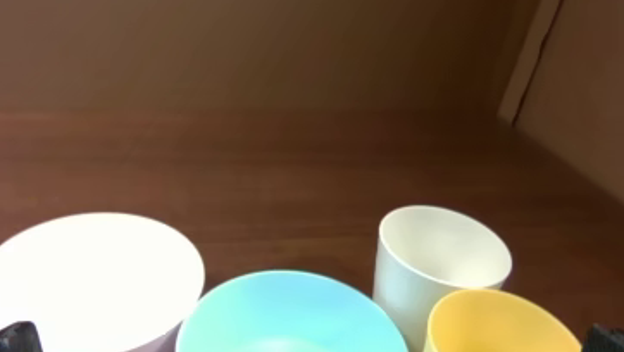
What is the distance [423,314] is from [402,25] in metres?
0.449

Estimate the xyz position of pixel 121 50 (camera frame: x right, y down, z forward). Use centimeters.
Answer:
(-19.8, -13.1, 58.1)

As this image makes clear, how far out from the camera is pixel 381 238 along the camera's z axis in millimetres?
319

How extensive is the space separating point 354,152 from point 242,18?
190 millimetres

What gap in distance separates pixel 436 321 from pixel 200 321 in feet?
0.405

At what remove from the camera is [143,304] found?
1.183ft

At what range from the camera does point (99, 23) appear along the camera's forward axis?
55.9 centimetres

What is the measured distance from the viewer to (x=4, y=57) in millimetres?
547

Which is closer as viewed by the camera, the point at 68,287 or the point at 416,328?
the point at 416,328

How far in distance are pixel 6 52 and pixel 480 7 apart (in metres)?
0.542

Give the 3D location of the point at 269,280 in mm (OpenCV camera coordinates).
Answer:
(-25, 61, 335)

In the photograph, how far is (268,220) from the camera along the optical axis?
47.2cm

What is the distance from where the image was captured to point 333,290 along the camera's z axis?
0.338 metres

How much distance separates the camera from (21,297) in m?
0.324

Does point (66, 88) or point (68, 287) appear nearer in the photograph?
point (68, 287)

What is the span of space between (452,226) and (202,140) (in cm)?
30.7

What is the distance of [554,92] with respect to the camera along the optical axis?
2.254ft

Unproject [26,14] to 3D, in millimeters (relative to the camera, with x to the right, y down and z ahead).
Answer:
(-274, -155, 533)

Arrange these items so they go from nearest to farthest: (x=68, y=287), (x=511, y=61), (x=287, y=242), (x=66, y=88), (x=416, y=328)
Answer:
1. (x=416, y=328)
2. (x=68, y=287)
3. (x=287, y=242)
4. (x=66, y=88)
5. (x=511, y=61)

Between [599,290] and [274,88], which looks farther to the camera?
[274,88]

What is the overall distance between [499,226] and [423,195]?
0.251 feet

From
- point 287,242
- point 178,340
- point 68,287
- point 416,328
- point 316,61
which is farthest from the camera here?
point 316,61

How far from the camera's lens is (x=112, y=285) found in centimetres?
36.5
